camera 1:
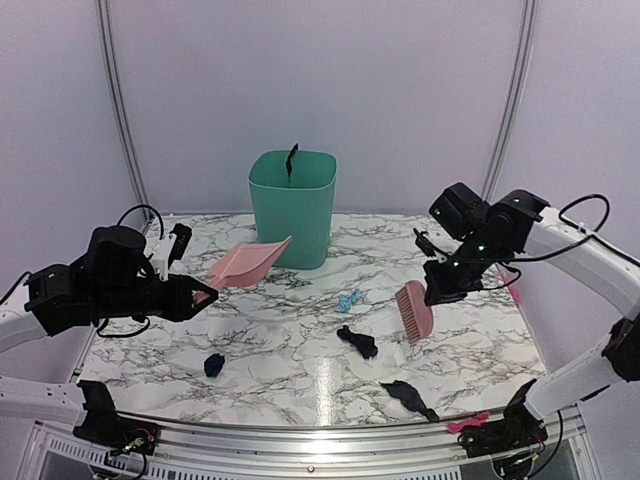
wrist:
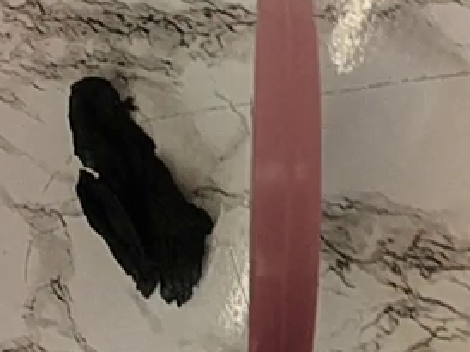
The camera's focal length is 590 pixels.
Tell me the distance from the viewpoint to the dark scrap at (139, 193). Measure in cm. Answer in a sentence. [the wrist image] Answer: The distance from the camera to the dark scrap at (139, 193) comes out to 25.3 cm.
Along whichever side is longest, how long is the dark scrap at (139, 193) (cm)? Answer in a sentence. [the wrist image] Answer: The true length of the dark scrap at (139, 193), not its pixel size, is 10.2 cm.
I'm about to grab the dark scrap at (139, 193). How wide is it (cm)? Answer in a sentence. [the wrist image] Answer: To grasp the dark scrap at (139, 193), the gripper must open about 4.2 cm.
